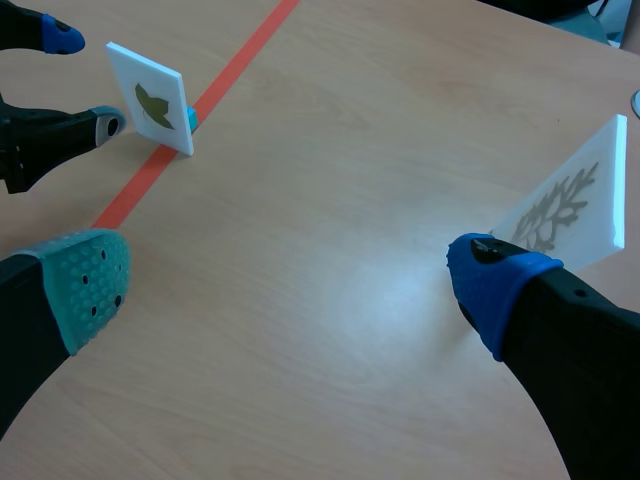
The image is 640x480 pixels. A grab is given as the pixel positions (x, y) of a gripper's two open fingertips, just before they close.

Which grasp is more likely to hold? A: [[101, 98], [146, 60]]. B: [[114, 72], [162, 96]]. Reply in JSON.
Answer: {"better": "A", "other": "finger_hits_object"}

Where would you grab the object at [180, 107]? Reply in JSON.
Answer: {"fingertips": [[103, 75], [197, 112]]}

